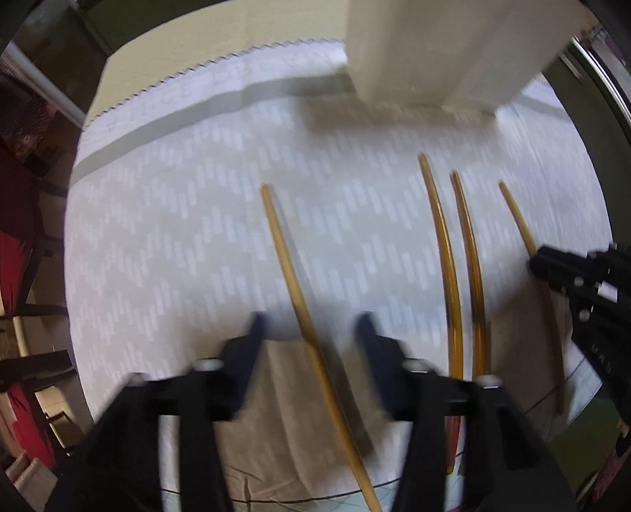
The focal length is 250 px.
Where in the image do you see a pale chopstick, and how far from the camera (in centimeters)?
(290, 275), 13.0 centimeters

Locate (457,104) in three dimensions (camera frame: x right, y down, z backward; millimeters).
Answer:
(108, -115, -140)

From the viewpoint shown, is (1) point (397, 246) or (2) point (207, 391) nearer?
(2) point (207, 391)

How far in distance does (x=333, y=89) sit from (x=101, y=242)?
0.654 feet

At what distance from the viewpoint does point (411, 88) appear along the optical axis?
12.6 cm

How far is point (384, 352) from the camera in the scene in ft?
0.285

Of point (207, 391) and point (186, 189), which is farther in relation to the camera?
point (186, 189)

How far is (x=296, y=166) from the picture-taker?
13.8cm

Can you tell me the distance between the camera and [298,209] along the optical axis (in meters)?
0.134

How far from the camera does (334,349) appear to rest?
0.125 metres

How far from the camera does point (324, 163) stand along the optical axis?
0.138m

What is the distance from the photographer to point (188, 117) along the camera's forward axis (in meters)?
0.143

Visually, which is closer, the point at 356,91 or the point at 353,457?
the point at 353,457

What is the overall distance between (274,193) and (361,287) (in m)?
0.070

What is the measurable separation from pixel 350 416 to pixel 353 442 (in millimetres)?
21

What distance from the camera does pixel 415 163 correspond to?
0.458 ft

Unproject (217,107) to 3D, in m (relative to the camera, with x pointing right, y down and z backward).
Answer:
(-0.069, -0.106, -0.144)

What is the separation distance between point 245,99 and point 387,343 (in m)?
0.172
